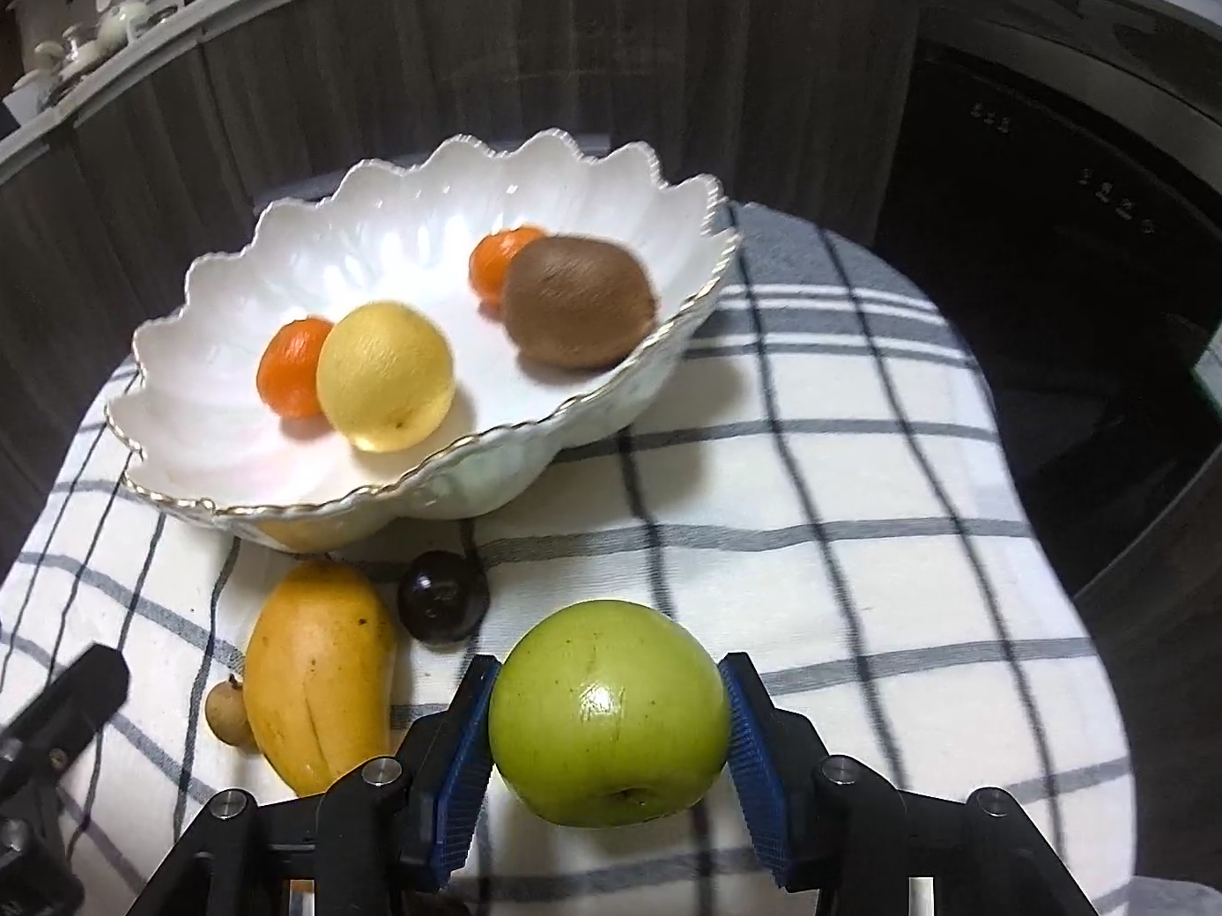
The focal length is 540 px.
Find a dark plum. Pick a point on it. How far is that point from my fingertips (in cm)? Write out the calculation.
Where the fingertips would meet: at (613, 674), depth ≈ 12.9 cm
Dark plum: at (443, 597), depth ≈ 15.6 cm
Ahead = object depth - fingertip depth = 15.6 - 12.9 = 2.7 cm
Right of the fingertips ≈ -5.0 cm
Down from the fingertips ≈ -1.5 cm
Total distance = √(ahead² + right² + down²) = √(2.7² + (-5.0)² + (-1.5)²) = 5.9 cm
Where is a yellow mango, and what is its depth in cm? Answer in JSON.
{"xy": [315, 676], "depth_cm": 12.7}
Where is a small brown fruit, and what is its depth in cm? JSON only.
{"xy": [227, 712], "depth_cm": 13.2}
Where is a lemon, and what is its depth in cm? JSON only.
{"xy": [386, 388], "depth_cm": 17.2}
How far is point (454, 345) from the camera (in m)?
0.246
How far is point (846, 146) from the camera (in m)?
0.579
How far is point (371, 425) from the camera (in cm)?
17.6
